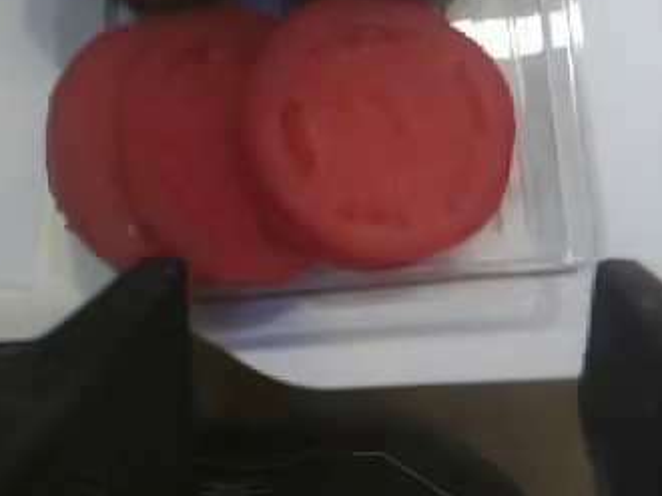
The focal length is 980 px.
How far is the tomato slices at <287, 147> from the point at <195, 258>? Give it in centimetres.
Roughly 3.9 centimetres.
